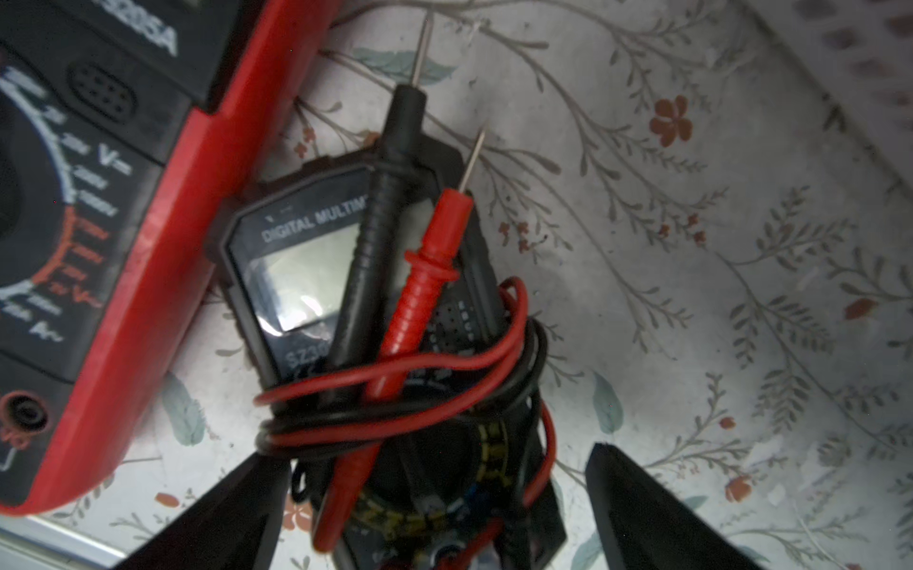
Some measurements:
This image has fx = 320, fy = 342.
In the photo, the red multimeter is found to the left of the gripper.
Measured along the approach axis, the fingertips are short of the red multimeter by 17 mm.
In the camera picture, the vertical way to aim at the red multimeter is up.
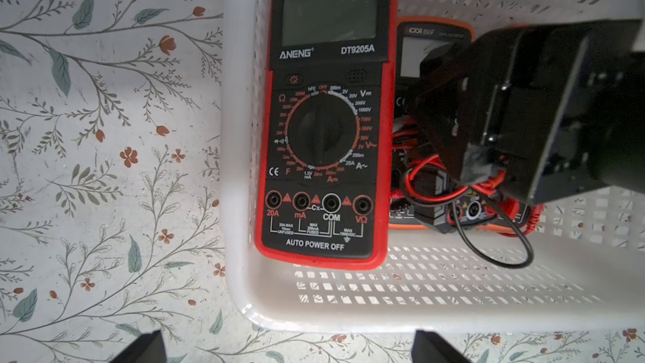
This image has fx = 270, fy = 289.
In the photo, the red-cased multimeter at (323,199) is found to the right of the gripper.
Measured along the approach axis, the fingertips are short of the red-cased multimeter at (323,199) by 85 mm.
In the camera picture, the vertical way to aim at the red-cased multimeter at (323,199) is up.
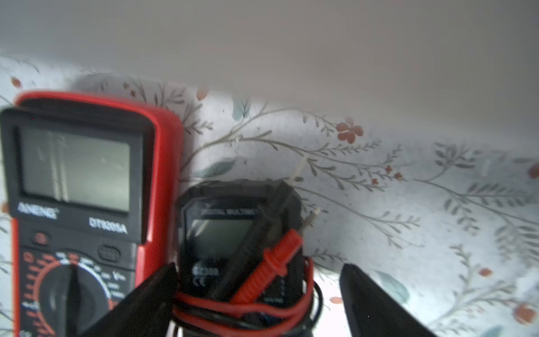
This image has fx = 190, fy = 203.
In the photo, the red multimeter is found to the left of the gripper.
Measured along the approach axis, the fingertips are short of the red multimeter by 26 mm.
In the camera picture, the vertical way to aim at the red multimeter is up.
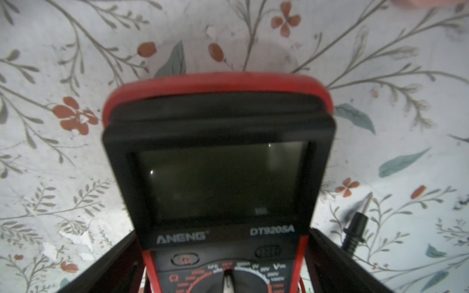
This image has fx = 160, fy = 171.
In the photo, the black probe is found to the right of the gripper.
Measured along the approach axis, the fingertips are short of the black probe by 16 mm.
